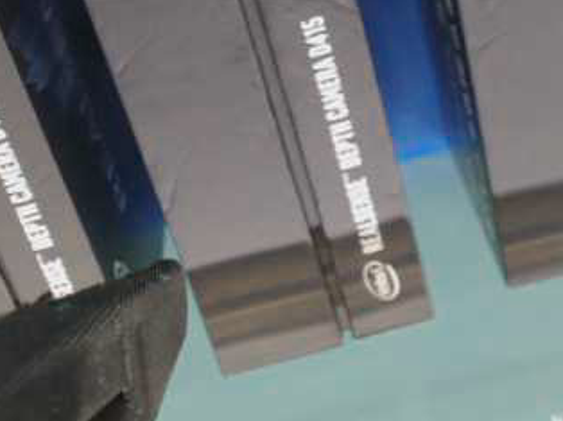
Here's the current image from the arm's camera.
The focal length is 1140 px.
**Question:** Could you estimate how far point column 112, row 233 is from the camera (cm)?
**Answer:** Approximately 28.9 centimeters.

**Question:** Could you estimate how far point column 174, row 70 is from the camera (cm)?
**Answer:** Approximately 24.7 centimeters.

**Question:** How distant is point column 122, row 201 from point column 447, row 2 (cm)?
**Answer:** Approximately 10.4 centimeters.

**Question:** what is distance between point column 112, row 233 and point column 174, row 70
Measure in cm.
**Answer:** Approximately 5.8 centimeters.

